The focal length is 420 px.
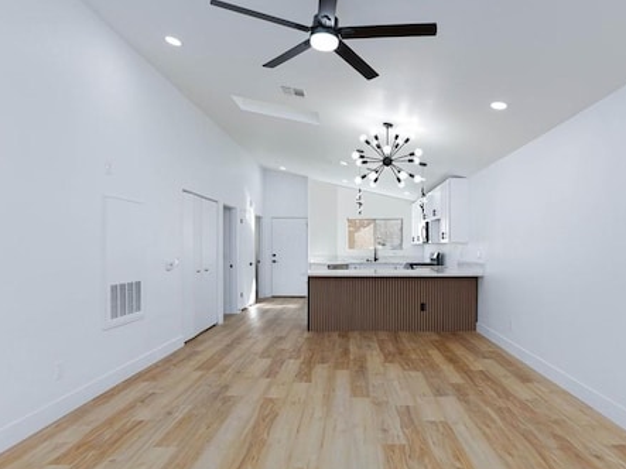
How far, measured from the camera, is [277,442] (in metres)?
2.72

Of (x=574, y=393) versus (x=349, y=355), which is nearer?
(x=574, y=393)

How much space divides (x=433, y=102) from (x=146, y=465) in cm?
369

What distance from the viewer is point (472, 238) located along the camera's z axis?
649 cm

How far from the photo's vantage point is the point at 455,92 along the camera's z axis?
368 centimetres

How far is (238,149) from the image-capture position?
796 cm

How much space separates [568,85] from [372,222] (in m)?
7.64

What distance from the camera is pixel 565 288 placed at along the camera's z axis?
362cm

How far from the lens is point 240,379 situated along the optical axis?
4078 mm

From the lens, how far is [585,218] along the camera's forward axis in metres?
3.32

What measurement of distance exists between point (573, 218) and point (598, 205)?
15.5 inches

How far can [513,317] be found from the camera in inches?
191

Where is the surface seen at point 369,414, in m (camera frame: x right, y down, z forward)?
(0.43, 1.35, 3.13)

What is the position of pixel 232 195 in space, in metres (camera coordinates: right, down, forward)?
(-1.39, -0.68, 7.70)

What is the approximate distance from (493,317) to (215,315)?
4186mm

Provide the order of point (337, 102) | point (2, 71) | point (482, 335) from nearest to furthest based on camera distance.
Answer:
point (2, 71) → point (337, 102) → point (482, 335)

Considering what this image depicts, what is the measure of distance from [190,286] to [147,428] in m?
2.87

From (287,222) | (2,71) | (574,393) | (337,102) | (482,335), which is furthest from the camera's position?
(287,222)

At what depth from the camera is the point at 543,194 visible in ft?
13.6

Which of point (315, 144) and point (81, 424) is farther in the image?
point (315, 144)

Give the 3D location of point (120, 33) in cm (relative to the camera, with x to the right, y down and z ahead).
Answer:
(-169, -179, 400)

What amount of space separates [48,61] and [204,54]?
4.45ft

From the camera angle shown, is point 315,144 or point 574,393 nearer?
point 574,393
